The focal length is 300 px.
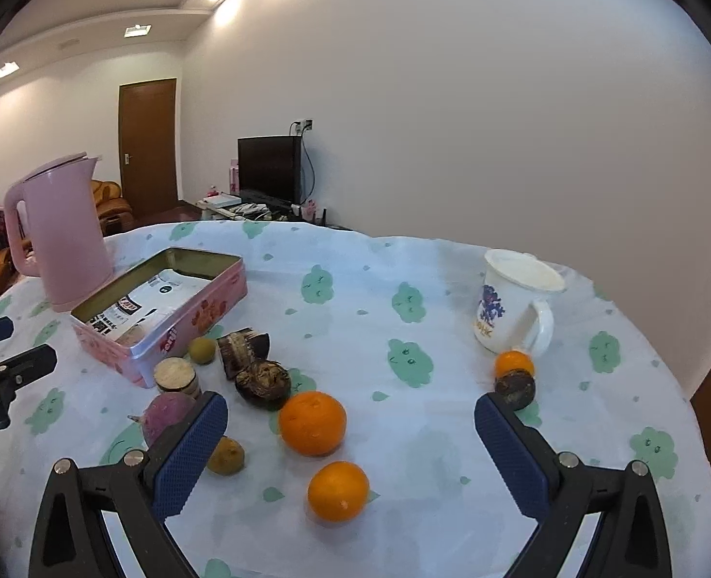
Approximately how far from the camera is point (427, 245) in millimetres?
422

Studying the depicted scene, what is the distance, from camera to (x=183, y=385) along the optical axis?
0.193 m

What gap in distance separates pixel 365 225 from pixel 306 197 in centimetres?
51.8

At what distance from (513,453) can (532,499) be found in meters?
0.017

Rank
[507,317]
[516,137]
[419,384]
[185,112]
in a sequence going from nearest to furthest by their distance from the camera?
[419,384] → [507,317] → [516,137] → [185,112]

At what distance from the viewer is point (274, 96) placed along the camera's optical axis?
6.045 feet

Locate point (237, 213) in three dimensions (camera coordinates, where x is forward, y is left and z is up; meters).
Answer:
(1.923, 0.817, 0.535)

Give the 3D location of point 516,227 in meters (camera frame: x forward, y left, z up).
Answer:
(1.120, -0.686, 0.272)

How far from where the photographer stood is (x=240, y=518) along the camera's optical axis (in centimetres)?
13.6

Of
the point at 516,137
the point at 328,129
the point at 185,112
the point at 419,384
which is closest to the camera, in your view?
the point at 419,384

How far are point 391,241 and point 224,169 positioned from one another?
2.814 meters

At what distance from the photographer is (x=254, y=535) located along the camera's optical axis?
128 millimetres

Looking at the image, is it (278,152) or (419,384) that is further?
(278,152)

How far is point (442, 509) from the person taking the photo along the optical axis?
6.02 inches

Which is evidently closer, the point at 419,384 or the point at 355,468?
the point at 355,468

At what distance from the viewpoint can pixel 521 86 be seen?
2.886 ft

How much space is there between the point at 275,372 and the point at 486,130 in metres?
1.290

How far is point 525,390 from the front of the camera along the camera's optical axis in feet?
0.728

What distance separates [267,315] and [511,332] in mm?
276

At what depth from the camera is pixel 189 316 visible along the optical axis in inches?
10.53

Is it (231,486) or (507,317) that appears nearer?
(231,486)

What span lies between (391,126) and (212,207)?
5.040ft

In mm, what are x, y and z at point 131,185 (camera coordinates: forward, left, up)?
(3112, 3112, 1507)
